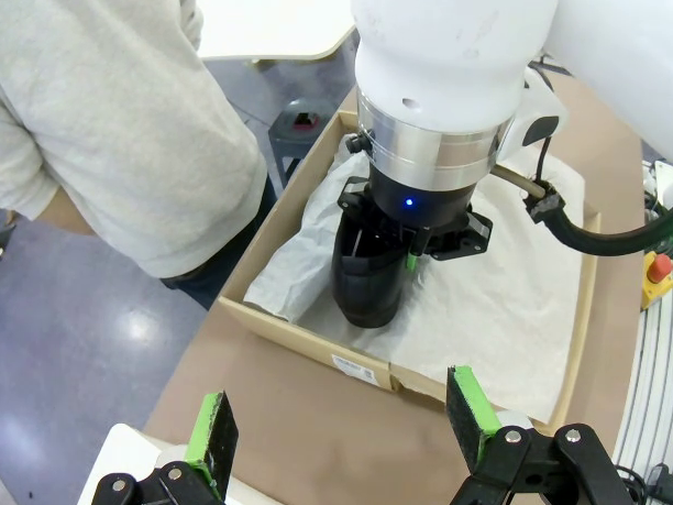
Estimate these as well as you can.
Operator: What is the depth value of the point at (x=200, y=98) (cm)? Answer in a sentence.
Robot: Measured from the camera, the point at (x=200, y=98) is 58.8 cm away.
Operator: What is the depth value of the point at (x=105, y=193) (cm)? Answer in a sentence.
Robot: Measured from the camera, the point at (x=105, y=193) is 53.1 cm away.
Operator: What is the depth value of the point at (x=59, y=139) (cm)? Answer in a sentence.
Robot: Measured from the camera, the point at (x=59, y=139) is 43.5 cm away.
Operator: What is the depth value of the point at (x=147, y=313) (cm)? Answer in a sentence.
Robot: Measured from the camera, the point at (x=147, y=313) is 174.7 cm away.
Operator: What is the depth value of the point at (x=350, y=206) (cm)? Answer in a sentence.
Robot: Measured from the camera, the point at (x=350, y=206) is 32.6 cm away.
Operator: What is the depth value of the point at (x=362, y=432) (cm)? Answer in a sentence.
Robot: Measured from the camera, the point at (x=362, y=432) is 45.4 cm away.
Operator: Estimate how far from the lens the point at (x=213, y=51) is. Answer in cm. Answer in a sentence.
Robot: The distance from the camera to the point at (x=213, y=51) is 99.6 cm.
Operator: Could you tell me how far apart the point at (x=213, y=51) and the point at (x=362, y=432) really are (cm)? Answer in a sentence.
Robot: The straight-line distance between the point at (x=213, y=51) and the point at (x=362, y=432) is 102.9 cm.
